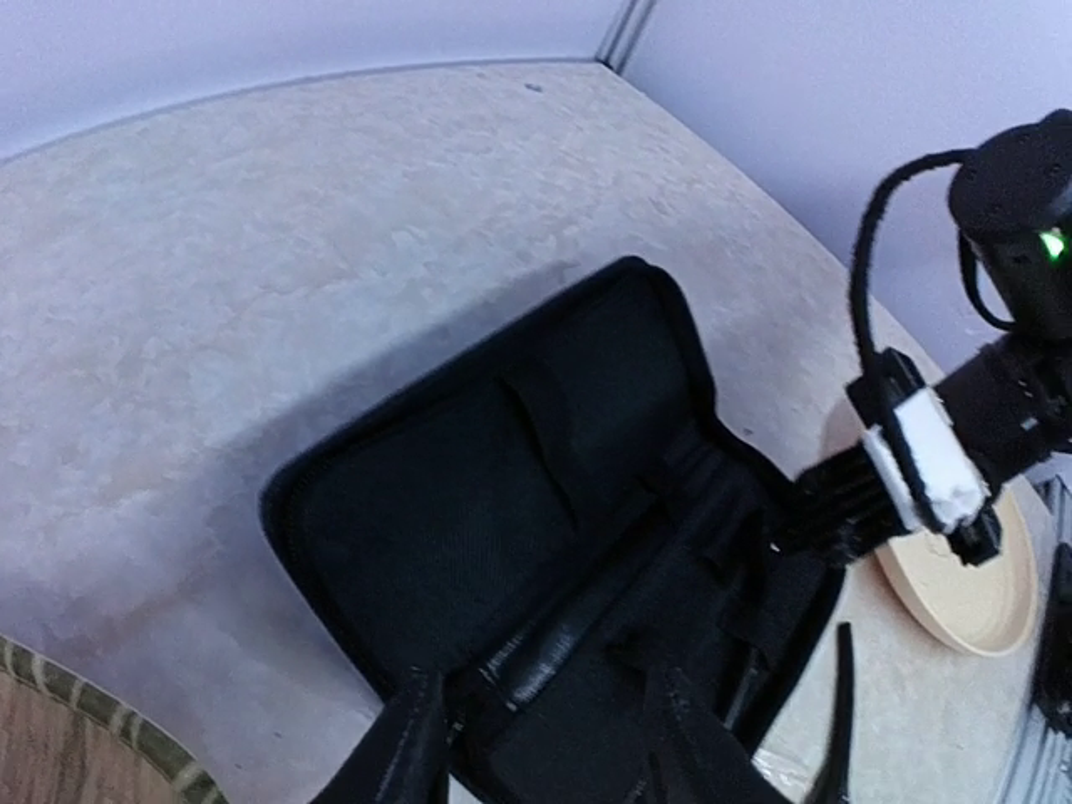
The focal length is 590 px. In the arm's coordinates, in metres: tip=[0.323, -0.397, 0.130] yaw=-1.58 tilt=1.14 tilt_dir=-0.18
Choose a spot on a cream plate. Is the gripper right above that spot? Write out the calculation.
Cream plate: pixel (980, 610)
Going straight down, the gripper lands at: (428, 742)
Error right in the picture ≈ 0.362 m
Error up in the picture ≈ 0.054 m
Picture right, in the arm's axes = (cos(yaw), sin(yaw)) = (cos(-1.58), sin(-1.58)) = (-0.009, -1.000)
Picture up, in the arm's axes = (-sin(yaw), cos(yaw)) = (1.000, -0.009)
Move = error right × picture right + error up × picture up = 0.362 × (-0.009, -1.000) + 0.054 × (1.000, -0.009) = (0.051, -0.362) m
Target = tip + move = (0.323, -0.397) + (0.051, -0.362) = (0.374, -0.759) m
Distance to move = √(0.051² + (-0.362)²) = 0.366 m
Lined up (within 0.02 m)? 0.366 ≥ 0.02, so no
